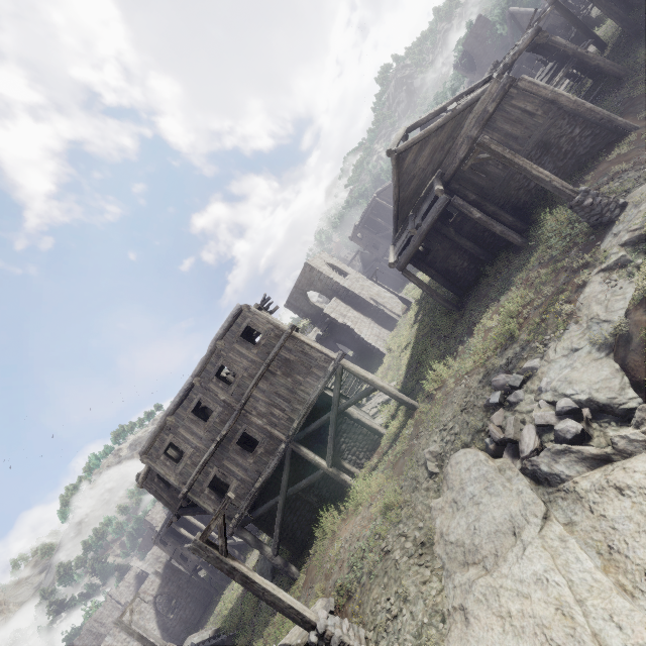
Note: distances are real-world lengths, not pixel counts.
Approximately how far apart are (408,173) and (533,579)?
17356mm

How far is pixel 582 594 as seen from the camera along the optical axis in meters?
4.70

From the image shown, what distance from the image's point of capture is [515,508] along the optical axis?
6.70 meters

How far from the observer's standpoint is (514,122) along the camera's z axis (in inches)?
575

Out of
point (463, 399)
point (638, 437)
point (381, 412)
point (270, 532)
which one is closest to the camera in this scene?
point (638, 437)

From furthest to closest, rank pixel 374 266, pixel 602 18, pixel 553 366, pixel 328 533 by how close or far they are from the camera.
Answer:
1. pixel 374 266
2. pixel 602 18
3. pixel 328 533
4. pixel 553 366

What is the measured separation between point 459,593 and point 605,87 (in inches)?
956

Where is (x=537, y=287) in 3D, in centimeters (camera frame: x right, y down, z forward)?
(778, -130, 1172)

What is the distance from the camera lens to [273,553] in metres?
14.9

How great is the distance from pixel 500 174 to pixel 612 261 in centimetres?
884

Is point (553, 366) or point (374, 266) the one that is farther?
point (374, 266)

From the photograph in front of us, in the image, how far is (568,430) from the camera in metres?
7.27

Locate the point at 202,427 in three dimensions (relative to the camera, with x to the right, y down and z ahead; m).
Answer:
(-5.92, 5.12, 15.84)

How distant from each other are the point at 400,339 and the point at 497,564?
2215cm

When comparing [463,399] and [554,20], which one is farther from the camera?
[554,20]

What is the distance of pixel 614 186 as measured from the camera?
11227 mm

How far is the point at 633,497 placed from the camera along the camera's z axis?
546 centimetres

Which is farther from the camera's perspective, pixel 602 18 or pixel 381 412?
pixel 602 18

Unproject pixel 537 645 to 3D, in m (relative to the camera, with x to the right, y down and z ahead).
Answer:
(3.06, 4.61, 4.61)

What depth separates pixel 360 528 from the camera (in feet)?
40.4

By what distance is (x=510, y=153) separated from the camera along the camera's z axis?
1038cm

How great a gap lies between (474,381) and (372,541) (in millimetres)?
6538

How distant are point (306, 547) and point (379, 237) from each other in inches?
1536
